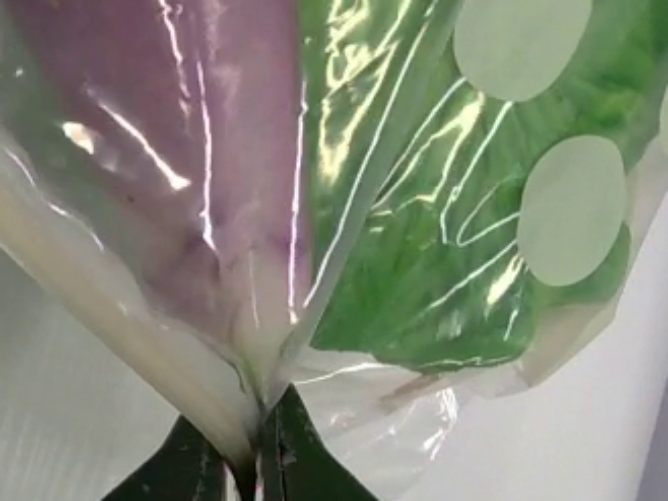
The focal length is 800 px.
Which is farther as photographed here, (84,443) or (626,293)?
(626,293)

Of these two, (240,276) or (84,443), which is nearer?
(240,276)

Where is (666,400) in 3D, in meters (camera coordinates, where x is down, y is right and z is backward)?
(0.104, 0.228, -0.559)

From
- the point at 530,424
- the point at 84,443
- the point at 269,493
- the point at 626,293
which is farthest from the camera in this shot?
the point at 626,293

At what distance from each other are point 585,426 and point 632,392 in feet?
0.217

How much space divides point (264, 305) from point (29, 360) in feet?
0.243

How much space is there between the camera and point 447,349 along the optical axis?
0.507 ft

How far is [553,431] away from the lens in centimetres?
39.7

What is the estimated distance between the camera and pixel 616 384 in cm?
45.9

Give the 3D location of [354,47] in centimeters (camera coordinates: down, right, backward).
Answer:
(-3.2, 0.3, -12.8)

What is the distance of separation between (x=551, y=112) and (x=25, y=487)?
0.453 feet

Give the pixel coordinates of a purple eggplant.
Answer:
[151, 41]

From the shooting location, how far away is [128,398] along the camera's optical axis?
0.195 m

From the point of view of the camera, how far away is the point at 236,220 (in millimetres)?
128

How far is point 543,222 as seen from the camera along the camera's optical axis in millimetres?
158

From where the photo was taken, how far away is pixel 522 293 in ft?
0.526

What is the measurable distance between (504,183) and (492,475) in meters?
0.234

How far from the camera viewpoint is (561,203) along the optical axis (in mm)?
158
